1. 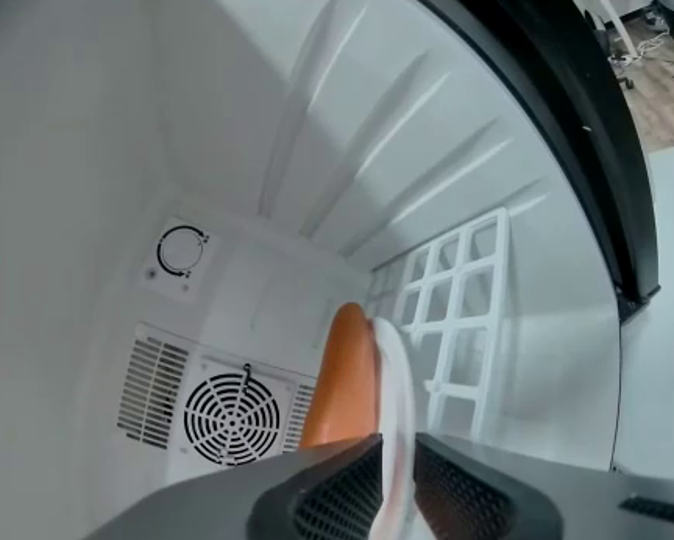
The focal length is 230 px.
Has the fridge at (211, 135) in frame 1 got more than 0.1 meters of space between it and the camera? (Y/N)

Y

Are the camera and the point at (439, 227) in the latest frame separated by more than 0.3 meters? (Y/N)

N

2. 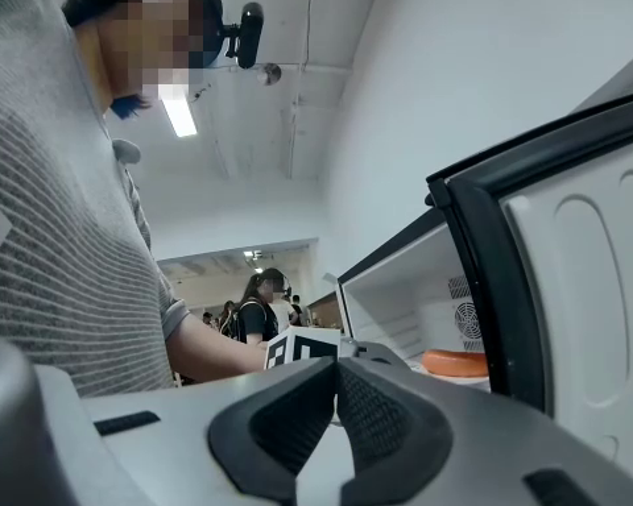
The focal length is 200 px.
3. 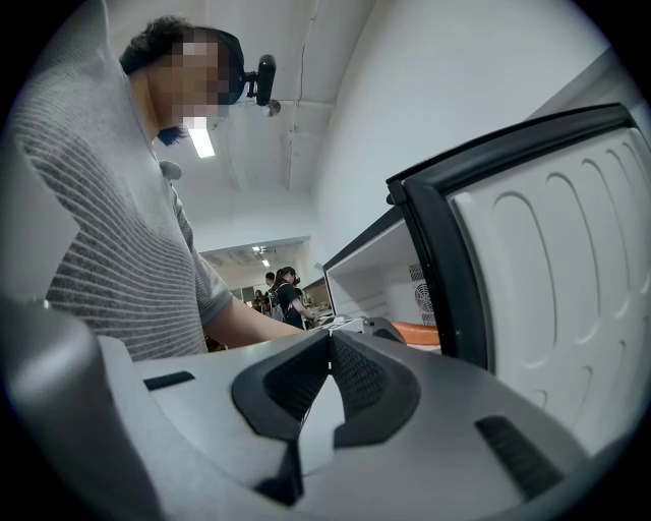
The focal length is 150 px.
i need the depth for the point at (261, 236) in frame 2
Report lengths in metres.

2.864

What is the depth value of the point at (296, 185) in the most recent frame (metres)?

2.927

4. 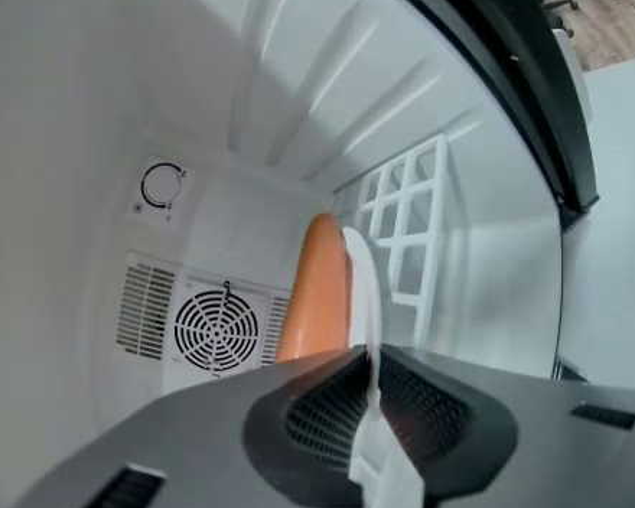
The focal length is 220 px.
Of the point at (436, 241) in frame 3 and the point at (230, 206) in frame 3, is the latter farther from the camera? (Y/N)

Y

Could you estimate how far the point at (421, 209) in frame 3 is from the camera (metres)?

0.106

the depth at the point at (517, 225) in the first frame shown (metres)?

0.124

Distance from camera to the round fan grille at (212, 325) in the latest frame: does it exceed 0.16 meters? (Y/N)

Y

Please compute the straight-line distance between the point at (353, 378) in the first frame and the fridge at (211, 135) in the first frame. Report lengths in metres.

0.176

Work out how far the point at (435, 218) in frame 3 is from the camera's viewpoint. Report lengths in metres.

0.099

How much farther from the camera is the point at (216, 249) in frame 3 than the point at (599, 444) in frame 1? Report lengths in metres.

2.340

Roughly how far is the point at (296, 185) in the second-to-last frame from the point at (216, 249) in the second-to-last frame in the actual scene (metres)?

1.976

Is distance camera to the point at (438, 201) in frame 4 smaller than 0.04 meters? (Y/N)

N

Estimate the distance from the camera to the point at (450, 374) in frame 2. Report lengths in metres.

0.277

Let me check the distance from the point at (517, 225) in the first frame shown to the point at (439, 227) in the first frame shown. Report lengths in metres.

0.053

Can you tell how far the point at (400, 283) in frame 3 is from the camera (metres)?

0.467

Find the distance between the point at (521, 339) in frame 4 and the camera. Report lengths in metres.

0.151

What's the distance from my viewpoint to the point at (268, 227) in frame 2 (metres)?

2.908

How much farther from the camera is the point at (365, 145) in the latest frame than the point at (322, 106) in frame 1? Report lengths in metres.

0.037

